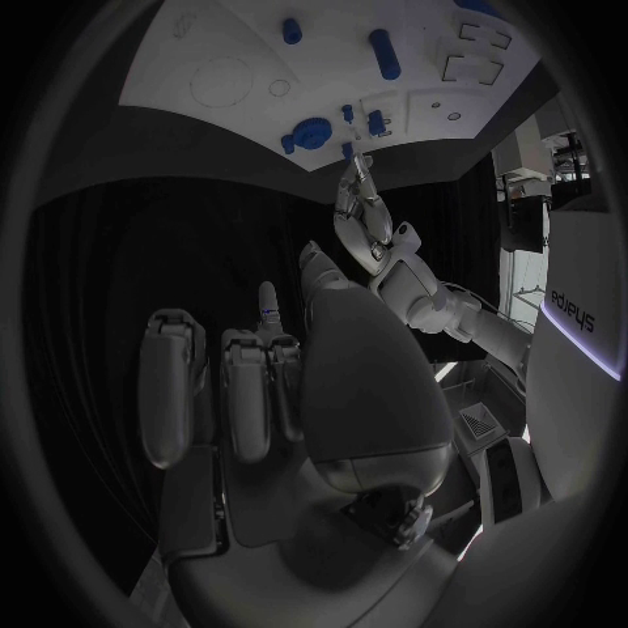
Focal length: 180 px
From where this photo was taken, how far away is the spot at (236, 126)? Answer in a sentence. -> Seen from the camera, the spot at (236, 126) lies at a depth of 16.9 cm.
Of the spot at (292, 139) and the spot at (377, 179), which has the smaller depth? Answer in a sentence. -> In this photo, of the spot at (292, 139) and the spot at (377, 179), the one closer to the camera is the spot at (292, 139).
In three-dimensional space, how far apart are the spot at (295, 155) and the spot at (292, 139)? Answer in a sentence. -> The spot at (292, 139) lies at a distance from the spot at (295, 155) of about 7.2 cm.
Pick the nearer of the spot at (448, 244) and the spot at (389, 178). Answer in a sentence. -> From the camera's viewpoint, the closer of the spot at (448, 244) and the spot at (389, 178) is the spot at (389, 178).
